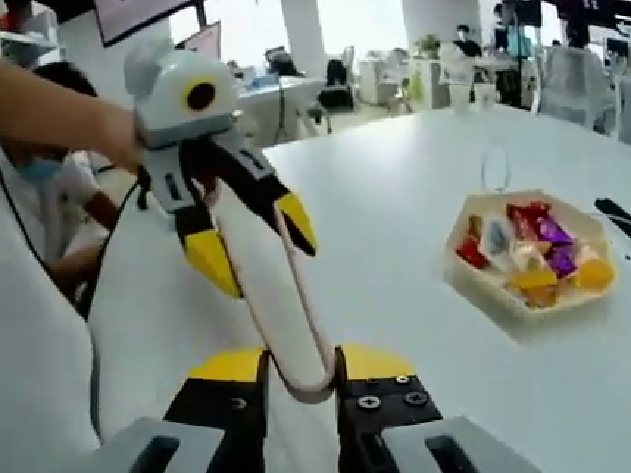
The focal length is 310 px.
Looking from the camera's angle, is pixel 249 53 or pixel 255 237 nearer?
pixel 255 237

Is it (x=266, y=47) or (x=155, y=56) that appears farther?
(x=266, y=47)

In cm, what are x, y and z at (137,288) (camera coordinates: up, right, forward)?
(-7.1, -22.2, 34.4)

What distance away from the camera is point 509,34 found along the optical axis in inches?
105.17

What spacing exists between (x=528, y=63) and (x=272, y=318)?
168.02 inches

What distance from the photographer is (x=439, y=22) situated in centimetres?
458.1

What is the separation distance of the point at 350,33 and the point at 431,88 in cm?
205.1

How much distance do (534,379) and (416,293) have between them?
14.3cm

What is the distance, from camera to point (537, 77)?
4.735 feet

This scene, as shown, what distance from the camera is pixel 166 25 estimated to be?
10.154ft

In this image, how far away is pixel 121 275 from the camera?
370 mm

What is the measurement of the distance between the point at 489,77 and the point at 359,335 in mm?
3912

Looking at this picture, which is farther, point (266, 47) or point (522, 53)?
point (266, 47)

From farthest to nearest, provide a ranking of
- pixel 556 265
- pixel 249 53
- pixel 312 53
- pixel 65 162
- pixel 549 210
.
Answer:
pixel 312 53
pixel 249 53
pixel 65 162
pixel 549 210
pixel 556 265

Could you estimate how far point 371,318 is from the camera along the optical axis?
0.892 ft

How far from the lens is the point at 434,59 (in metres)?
3.193

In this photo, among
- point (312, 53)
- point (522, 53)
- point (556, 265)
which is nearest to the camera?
point (556, 265)

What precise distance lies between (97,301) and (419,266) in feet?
1.286

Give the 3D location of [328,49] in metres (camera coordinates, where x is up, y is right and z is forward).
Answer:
(3.005, 0.241, 4.366)

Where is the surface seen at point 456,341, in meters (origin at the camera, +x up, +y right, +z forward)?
(-0.090, 0.117, 0.231)

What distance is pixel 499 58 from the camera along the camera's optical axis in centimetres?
309.9

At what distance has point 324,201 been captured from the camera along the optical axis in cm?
46.7

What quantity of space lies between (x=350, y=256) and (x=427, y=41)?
417.3 cm
